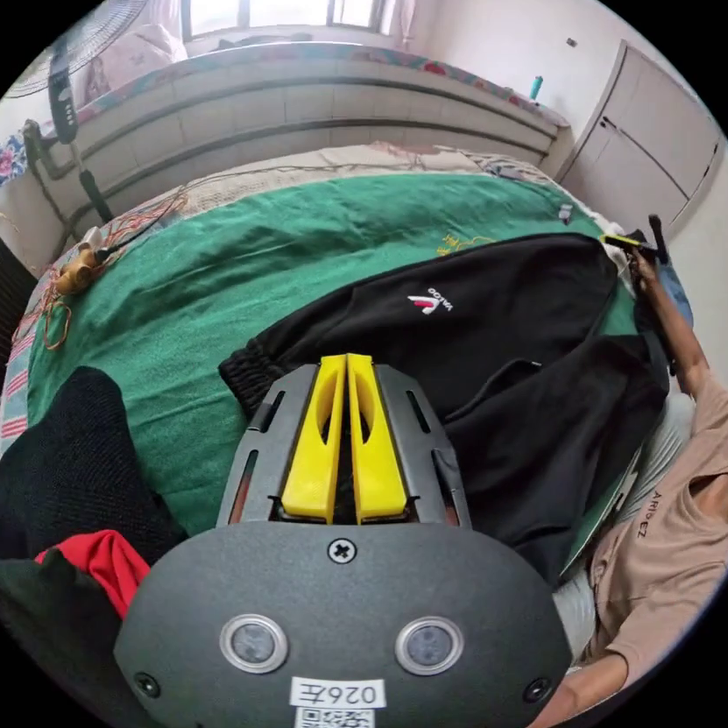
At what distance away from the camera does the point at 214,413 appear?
0.254 m

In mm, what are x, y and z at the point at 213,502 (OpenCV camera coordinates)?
(-166, 155, 218)

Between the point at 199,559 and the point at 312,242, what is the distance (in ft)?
1.376

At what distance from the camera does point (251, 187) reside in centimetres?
44.0

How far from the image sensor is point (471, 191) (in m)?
0.517

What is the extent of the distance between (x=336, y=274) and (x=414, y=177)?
1.270 feet

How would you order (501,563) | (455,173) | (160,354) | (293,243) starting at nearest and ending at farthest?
(501,563), (160,354), (293,243), (455,173)

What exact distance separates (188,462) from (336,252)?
0.375 meters

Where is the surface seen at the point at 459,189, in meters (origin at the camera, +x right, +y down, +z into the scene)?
(0.247, -0.438, 0.508)

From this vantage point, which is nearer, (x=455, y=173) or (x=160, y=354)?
(x=160, y=354)

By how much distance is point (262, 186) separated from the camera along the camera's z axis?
446 millimetres

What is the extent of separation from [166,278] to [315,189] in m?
0.331

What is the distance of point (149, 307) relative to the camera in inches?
11.42

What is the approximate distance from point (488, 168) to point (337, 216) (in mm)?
715

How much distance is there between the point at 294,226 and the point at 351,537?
0.438m

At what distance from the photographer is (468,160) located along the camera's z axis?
66.0cm

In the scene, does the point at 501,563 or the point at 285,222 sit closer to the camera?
the point at 501,563

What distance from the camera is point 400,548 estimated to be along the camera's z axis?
47 millimetres

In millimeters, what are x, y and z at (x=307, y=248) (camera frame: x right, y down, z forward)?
(-92, -190, 372)

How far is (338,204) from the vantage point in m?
0.409

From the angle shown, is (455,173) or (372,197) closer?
(372,197)

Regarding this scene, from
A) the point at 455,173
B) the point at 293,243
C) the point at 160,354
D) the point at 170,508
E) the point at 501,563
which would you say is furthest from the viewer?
the point at 455,173

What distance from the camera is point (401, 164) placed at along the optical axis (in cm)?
56.0
